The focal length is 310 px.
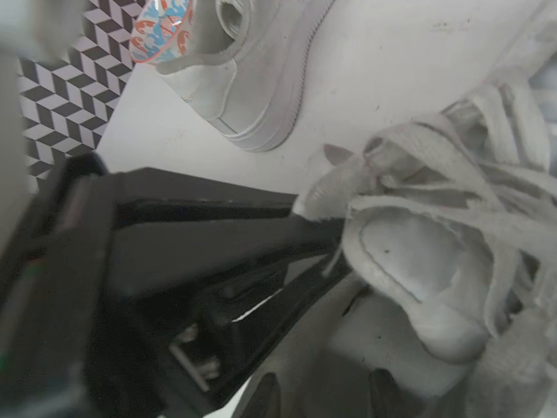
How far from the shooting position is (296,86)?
0.290 metres

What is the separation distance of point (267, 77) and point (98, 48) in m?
0.446

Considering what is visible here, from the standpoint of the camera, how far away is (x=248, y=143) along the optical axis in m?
0.291

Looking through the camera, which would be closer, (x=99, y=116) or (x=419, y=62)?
(x=419, y=62)

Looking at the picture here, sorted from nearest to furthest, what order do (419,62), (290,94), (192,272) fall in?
(192,272)
(419,62)
(290,94)

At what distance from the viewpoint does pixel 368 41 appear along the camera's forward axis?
27.3 cm

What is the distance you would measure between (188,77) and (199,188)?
0.533 feet

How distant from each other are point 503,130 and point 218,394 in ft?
0.368

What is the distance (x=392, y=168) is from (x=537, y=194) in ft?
0.134

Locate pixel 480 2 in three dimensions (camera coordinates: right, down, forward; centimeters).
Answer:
(15.4, -14.7, 22.5)

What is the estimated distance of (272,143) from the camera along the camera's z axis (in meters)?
0.293

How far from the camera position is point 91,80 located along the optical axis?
22.05 inches

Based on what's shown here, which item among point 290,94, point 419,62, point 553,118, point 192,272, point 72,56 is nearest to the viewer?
point 192,272

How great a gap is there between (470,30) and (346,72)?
0.098 metres

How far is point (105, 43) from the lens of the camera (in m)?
0.562

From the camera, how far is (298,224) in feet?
0.306

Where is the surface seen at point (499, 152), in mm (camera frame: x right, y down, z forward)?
(66, -16, 88)

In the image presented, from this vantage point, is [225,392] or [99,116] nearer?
[225,392]

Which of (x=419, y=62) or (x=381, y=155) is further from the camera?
(x=419, y=62)

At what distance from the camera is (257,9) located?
0.240m

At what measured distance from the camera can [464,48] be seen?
22.2 centimetres

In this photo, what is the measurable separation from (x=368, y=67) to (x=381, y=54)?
1.4 cm

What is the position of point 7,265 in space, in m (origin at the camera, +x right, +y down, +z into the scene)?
(-0.059, 0.011, 0.074)
